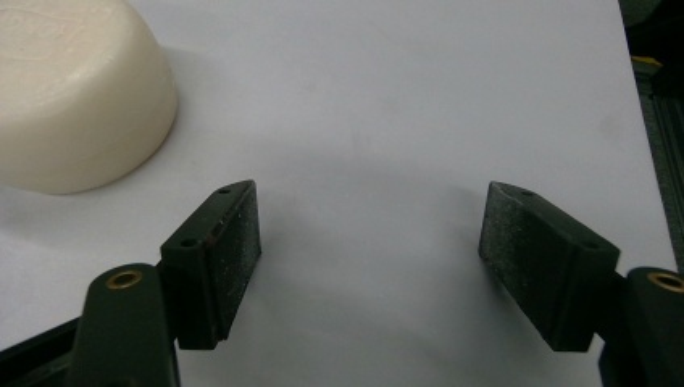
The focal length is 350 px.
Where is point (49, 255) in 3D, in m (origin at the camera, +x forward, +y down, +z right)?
(0.103, 0.019, -0.087)

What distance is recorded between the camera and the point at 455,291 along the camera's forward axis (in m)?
0.102

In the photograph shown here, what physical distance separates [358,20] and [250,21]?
4.8 centimetres

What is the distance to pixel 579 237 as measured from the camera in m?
0.064

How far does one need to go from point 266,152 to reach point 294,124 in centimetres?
1.5

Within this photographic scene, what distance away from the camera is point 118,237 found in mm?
107

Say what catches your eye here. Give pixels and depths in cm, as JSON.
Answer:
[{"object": "soap", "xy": [76, 92], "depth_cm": 8.8}]

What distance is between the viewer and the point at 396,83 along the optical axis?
5.46 inches

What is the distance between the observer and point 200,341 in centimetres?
6.6

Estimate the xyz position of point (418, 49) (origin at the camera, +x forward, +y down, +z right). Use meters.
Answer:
(0.148, -0.061, 0.033)

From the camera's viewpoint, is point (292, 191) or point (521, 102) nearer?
point (292, 191)

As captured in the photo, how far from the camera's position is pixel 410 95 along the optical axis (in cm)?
13.6

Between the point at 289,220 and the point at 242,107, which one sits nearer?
the point at 289,220

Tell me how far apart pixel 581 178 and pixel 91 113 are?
153 mm

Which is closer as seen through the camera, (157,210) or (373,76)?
(157,210)

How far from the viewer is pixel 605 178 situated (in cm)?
12.1

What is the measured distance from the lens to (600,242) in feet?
0.206

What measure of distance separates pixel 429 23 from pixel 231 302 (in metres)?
0.144
